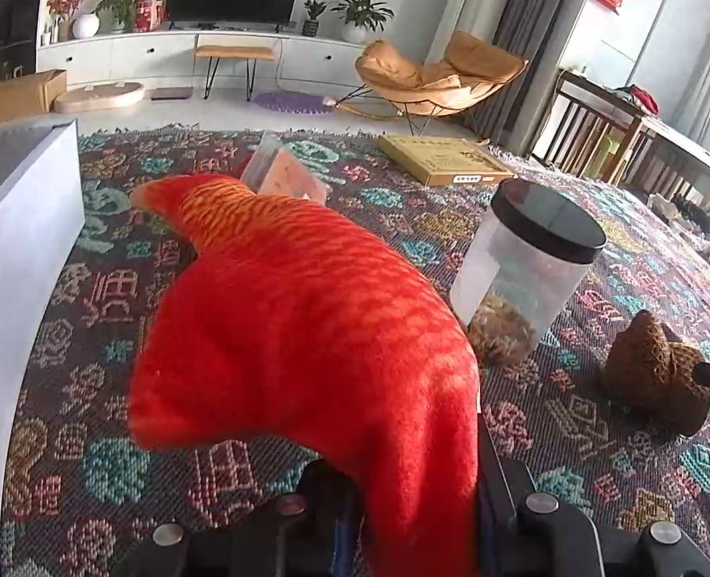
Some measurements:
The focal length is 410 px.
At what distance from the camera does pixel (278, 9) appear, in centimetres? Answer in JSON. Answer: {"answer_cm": 223.1}
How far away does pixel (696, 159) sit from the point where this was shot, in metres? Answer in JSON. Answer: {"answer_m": 2.222}
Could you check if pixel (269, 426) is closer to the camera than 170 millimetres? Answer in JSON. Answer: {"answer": true}
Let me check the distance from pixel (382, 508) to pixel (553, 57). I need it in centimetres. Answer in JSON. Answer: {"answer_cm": 278.7}
